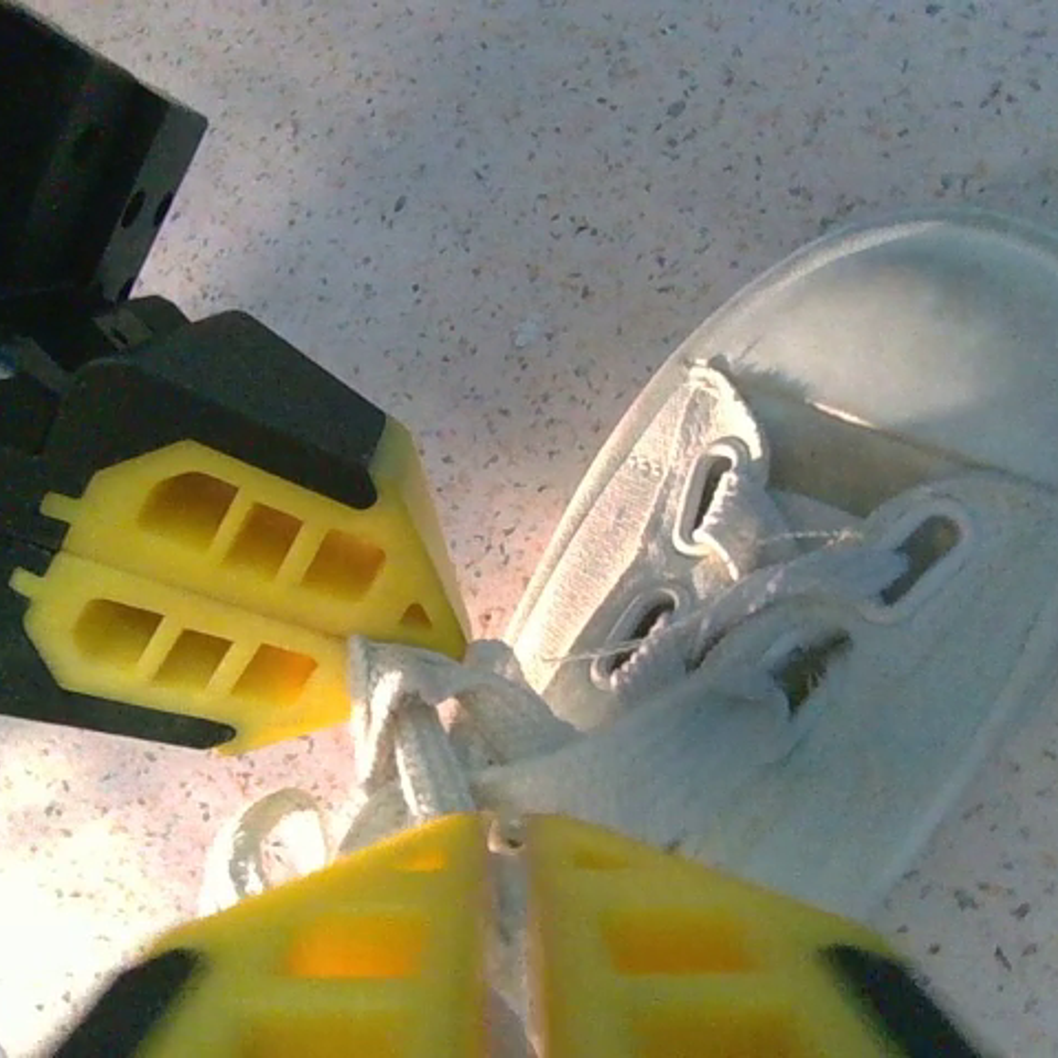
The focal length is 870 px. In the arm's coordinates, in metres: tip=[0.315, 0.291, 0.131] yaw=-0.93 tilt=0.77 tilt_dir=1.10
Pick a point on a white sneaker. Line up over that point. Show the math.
White sneaker: at (832, 549)
Where the gripper would land: (595, 828)
Offset right in the image: about 0.033 m
Offset up in the image: about 0.041 m
Image right, in the arm's axes = (cos(yaw), sin(yaw)) = (cos(-0.93), sin(-0.93)) = (0.598, -0.802)
Image up, in the arm's axes = (-sin(yaw), cos(yaw)) = (0.802, 0.598)
Move = offset right * image right + offset up * image up = 0.033 * (0.598, -0.802) + 0.041 * (0.802, 0.598) = (0.053, -0.002) m
Goal = tip + move = (0.315, 0.291) + (0.053, -0.002) = (0.368, 0.289) m
Length of the move = sqrt(0.053^2 + (-0.002)^2) = 0.053 m
Lined up to begin with (within 0.02 m)? 0.053 >= 0.02, so no
